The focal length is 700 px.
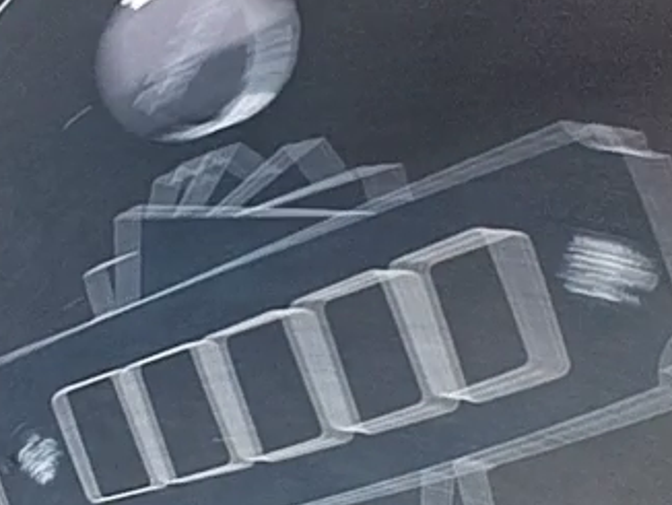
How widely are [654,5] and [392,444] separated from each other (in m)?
0.161

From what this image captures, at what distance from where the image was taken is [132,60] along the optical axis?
0.233 meters

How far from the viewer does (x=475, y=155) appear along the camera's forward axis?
210 mm

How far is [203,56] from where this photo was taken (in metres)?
0.225

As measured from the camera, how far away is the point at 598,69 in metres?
0.200

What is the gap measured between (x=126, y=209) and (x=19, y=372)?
0.081 metres

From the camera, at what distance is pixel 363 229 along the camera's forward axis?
0.219m

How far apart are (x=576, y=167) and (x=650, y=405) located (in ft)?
0.246

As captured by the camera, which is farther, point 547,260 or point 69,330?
point 69,330

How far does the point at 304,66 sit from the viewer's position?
0.732 feet

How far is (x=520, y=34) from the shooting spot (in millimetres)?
206

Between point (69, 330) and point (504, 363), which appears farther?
point (69, 330)

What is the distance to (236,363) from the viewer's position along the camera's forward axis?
230mm

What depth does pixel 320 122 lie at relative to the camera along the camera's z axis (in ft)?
0.729

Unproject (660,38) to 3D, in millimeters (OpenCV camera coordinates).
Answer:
(101, -66, 195)

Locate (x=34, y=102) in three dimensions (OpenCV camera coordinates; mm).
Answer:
(-116, -60, 251)

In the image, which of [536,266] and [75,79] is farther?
[75,79]

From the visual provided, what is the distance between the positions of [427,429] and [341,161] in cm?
8.8

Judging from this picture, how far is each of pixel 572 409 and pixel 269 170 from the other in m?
0.122

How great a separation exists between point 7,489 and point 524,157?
237 millimetres

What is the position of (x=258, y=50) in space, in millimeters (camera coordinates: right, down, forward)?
(-24, -66, 222)
